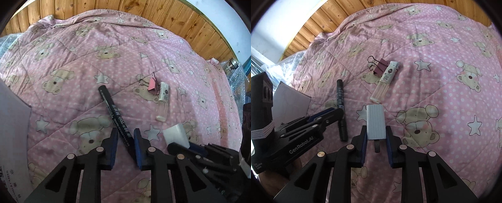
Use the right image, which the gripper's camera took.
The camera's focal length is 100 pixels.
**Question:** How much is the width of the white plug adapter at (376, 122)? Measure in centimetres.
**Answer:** It measures about 2.0cm.

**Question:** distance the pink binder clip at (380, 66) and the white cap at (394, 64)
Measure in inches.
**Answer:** It comes to 1.0in.

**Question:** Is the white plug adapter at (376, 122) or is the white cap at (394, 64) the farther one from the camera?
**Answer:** That would be the white cap.

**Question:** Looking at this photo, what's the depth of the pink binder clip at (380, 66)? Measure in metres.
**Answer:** Somewhere near 0.166m.

